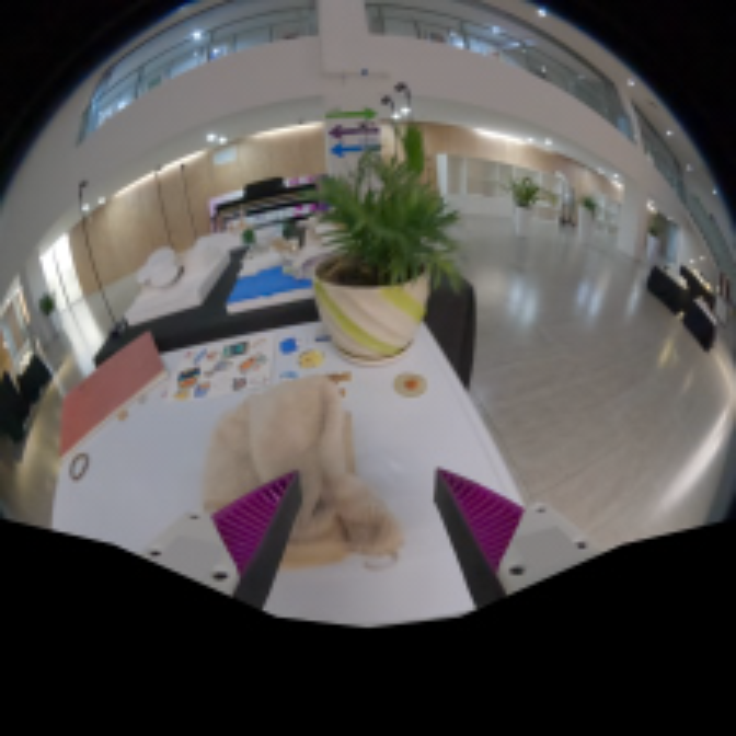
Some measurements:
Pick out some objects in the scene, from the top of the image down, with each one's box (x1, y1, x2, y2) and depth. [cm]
1. potted green plant: [312, 128, 460, 365]; 44.5 cm
2. potted green plant: [503, 177, 555, 237]; 358.3 cm
3. potted green plant: [578, 194, 598, 243]; 381.8 cm
4. white pillow: [138, 246, 181, 289]; 76.1 cm
5. blue mat: [227, 266, 312, 302]; 75.3 cm
6. sticker sheet: [168, 335, 273, 401]; 48.7 cm
7. round wooden coaster: [394, 375, 427, 398]; 43.0 cm

